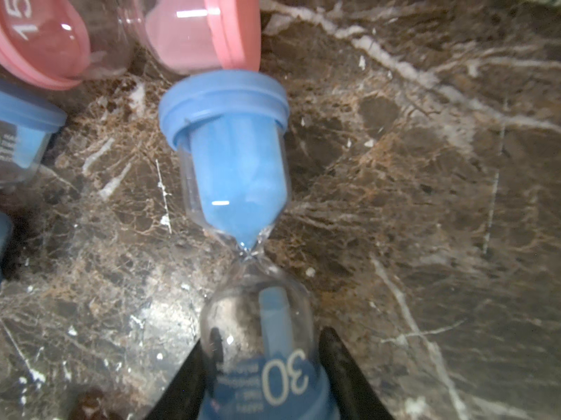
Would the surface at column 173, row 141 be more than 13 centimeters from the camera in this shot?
Nope.
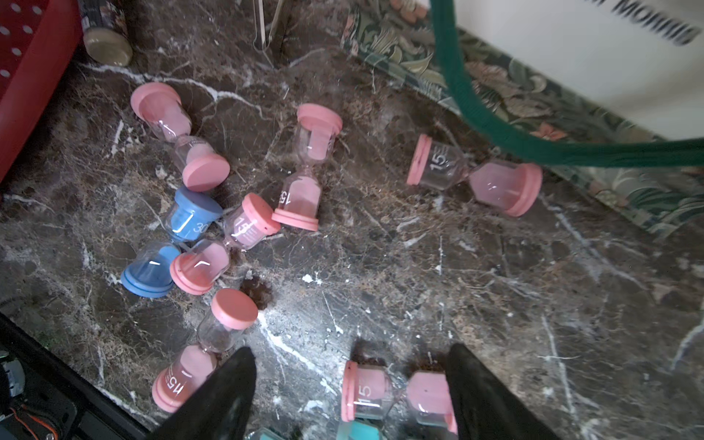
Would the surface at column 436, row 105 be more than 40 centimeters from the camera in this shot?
Nope.
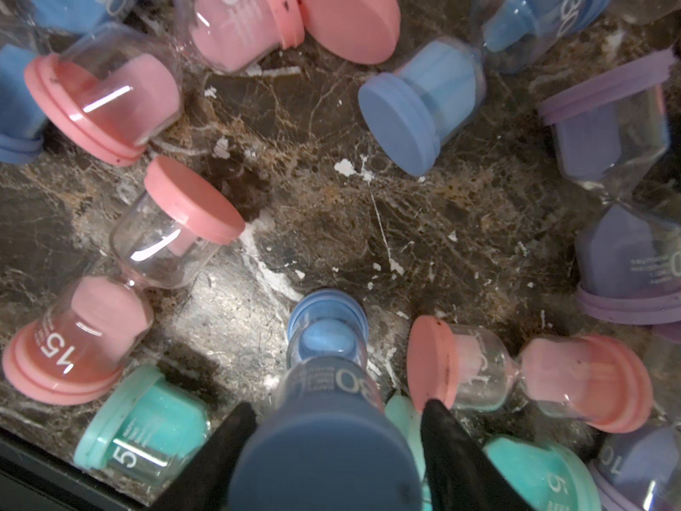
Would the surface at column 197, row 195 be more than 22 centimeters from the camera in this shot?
Nope.
